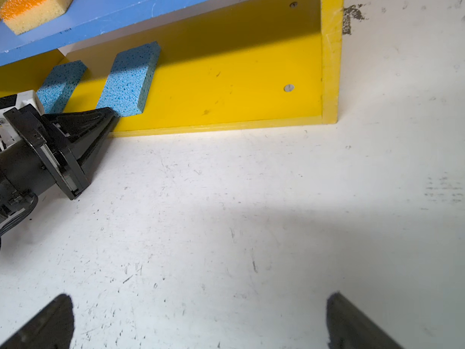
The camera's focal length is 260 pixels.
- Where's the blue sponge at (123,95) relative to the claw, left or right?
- left
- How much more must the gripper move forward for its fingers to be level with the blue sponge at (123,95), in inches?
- about 11.0 inches
